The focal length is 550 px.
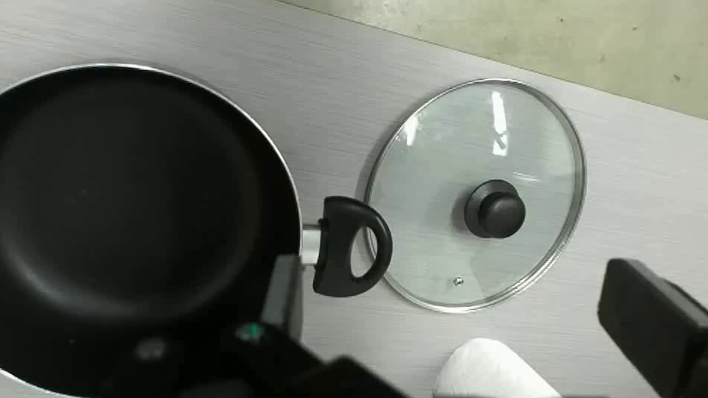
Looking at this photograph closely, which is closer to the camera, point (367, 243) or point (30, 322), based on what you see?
point (30, 322)

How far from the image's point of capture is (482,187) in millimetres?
561

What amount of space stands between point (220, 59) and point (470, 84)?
23.6cm

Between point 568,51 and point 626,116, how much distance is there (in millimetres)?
1217

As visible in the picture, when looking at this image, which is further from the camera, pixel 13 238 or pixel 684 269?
pixel 684 269

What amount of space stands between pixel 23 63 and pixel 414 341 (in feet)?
1.50

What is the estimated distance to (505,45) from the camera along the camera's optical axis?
64.37 inches

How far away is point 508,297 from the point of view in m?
0.62

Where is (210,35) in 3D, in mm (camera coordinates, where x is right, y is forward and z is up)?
(-121, 465, 138)

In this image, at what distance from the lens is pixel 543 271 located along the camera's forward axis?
2.029 ft

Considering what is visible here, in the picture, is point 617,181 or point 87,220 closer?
point 87,220

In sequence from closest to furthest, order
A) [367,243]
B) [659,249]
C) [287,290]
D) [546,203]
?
[287,290], [367,243], [546,203], [659,249]

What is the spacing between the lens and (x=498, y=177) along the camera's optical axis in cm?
56.9

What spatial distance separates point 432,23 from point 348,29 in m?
1.12

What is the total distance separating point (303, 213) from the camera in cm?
52.1

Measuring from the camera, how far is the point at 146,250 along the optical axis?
0.50m

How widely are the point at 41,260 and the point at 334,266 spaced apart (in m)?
0.26

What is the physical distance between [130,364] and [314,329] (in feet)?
1.55

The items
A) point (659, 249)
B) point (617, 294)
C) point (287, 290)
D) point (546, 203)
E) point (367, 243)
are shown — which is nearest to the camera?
point (287, 290)

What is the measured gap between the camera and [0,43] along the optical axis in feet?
1.39

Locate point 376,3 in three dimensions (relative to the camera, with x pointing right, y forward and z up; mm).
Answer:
(59, 1484, 523)

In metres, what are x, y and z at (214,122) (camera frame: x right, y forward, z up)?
(-0.121, 0.476, 0.067)

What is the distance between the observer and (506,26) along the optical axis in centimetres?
161.8
